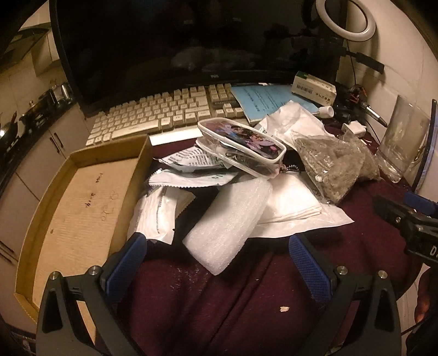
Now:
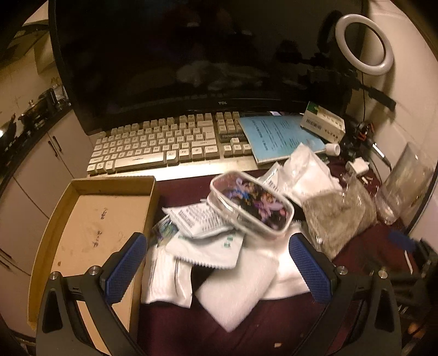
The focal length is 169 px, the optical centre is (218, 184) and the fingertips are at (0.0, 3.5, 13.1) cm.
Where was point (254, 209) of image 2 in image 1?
[242, 142]
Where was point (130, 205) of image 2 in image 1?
[123, 166]
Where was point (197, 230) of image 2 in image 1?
[183, 164]
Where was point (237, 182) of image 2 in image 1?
[225, 126]
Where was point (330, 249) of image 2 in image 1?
[332, 190]
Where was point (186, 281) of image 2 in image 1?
[169, 215]
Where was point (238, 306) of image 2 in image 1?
[226, 241]
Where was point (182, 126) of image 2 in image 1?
[177, 98]
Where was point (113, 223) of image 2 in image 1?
[106, 184]
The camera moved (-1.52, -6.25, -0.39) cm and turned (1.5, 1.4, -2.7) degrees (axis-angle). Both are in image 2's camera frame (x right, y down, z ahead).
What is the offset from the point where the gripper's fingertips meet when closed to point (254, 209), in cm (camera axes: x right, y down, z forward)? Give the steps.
In image 1: (242, 142)
Lens distortion: small
Without the rotation = (242, 142) rotated by (-1.5, -1.4, 2.7) degrees = (239, 148)
Shift in y = 148 - 209 = -61 px
Pixels from centre = 148 - 184 = -36 px
Depth = (focal length · move down - pixels from centre · move ahead) / shift = (169 · (-6.25) - (-36) · (-0.39)) / (-61) = (-1056.25 - 14.04) / (-61) = -1070.29 / (-61) = 17.5 cm
Right of the camera = (x - centre x) · depth / focal length = (254 - 218) · 17.5 / 169 = 3.7 cm
Down from the camera = (y - centre y) · depth / focal length = (209 - 184) · 17.5 / 169 = 2.6 cm
Offset = (right, down, depth) - fingertips = (3.7, 2.6, 17.5) - (0.0, 3.5, 13.1) = (3.7, -0.9, 4.4) cm
Between the fingers? no
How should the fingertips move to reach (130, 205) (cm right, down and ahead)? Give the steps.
In image 1: (123, 166)
Lens distortion: too large to triangulate
Depth ≈ 24.2 cm
Right of the camera ≈ -14.2 cm
Down from the camera ≈ 3.3 cm
Offset = (right, down, depth) - fingertips = (-14.2, 3.3, 24.2) - (0.0, 3.5, 13.1) = (-14.2, -0.2, 11.1) cm
Between the fingers? no
